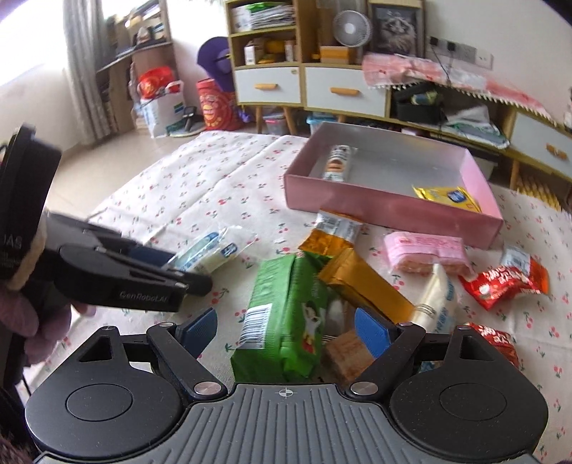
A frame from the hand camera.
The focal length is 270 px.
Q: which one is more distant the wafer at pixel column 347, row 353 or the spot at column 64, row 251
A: Farther: the wafer at pixel column 347, row 353
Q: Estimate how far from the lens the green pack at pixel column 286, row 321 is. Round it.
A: The depth is 15 cm.
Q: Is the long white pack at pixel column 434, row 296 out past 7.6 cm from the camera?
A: yes
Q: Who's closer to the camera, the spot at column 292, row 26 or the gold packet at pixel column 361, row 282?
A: The gold packet at pixel column 361, row 282, I think.
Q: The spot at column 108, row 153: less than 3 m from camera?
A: yes
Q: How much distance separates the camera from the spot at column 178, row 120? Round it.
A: The depth is 160 cm.
